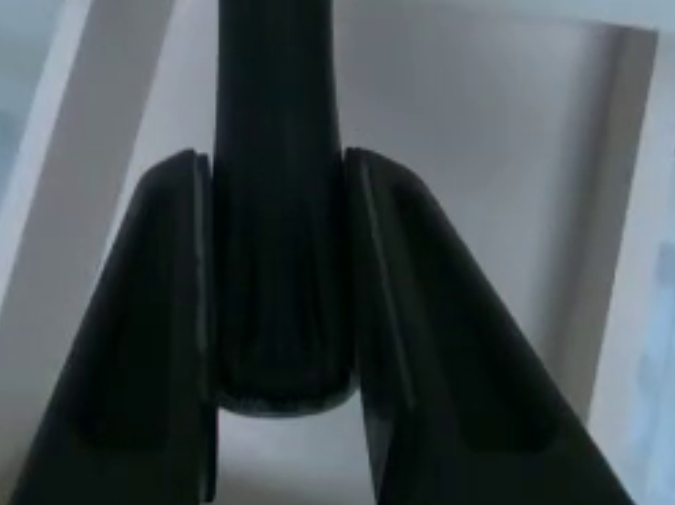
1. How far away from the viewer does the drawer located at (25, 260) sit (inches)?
20.1 inches.
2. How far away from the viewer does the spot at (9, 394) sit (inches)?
20.7 inches.
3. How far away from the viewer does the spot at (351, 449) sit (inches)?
24.1 inches.
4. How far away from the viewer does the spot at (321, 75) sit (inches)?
5.2 inches.
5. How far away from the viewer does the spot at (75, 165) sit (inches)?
21.6 inches.
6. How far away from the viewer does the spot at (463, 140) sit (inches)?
25.3 inches.
